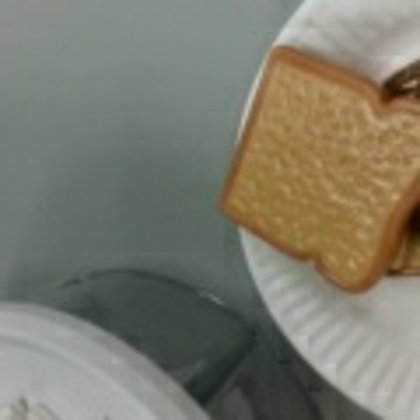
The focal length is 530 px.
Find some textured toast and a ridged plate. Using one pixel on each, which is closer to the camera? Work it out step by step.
Textured toast: at (323, 169), depth ≈ 21.7 cm
Ridged plate: at (369, 344), depth ≈ 25.3 cm
Depths: 21.7 < 25.3
Closer to the camera: textured toast
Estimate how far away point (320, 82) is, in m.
0.210
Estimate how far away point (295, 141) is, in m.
0.222
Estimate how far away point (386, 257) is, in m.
0.211
